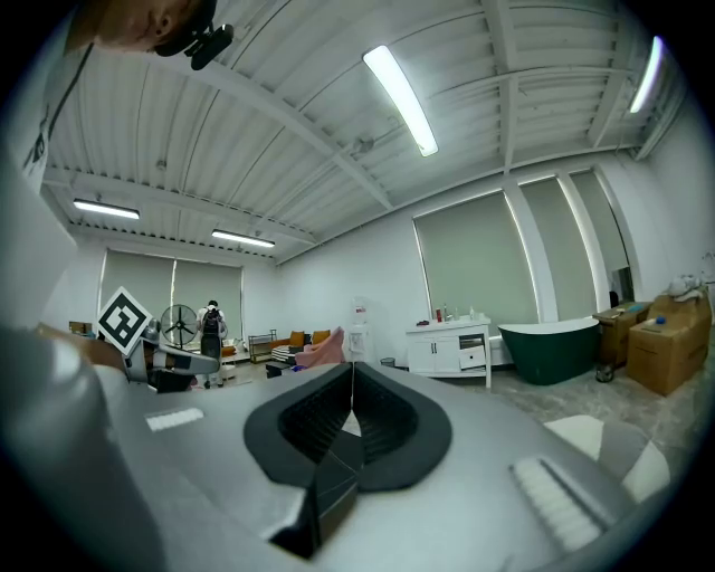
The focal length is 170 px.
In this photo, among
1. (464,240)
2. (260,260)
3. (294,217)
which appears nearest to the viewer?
(464,240)

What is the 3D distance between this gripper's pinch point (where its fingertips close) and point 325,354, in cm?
219.7

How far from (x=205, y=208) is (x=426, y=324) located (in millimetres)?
3569

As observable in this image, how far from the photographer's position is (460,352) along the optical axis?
1.60 m

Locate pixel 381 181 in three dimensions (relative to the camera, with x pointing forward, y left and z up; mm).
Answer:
(2191, -367, 1445)

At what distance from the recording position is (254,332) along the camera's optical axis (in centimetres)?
383.6

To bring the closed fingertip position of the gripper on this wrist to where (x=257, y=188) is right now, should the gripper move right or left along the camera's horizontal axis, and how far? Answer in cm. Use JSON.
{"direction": "left", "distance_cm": 132.5}

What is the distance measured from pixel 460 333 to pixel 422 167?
215.0 centimetres

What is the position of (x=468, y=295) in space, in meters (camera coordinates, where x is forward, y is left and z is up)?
(2.090, -1.567, -0.180)

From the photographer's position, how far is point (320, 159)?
1.70 metres

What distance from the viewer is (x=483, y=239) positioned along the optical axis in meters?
2.03

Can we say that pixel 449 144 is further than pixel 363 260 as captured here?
No

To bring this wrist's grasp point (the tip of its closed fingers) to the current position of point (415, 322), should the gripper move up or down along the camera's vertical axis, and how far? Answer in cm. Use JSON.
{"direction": "down", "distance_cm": 54.7}

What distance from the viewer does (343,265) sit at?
332.1cm

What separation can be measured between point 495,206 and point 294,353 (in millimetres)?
4288

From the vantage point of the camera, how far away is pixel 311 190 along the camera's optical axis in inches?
86.86

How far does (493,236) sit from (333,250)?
2.87 metres

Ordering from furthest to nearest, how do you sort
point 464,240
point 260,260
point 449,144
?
point 260,260, point 464,240, point 449,144

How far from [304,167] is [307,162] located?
0.08 m

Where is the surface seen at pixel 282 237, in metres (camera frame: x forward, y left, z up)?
(3.498, 1.630, 1.000)

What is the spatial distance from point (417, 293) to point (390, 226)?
124.9 centimetres

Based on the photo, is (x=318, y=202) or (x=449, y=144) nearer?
(x=449, y=144)

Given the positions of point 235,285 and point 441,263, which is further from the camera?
point 235,285

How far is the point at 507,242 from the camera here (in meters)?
1.83

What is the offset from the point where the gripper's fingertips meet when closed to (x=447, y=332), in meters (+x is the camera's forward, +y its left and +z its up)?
(1.606, -1.030, -0.504)

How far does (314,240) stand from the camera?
3505 millimetres

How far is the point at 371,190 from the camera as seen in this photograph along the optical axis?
211.5 centimetres
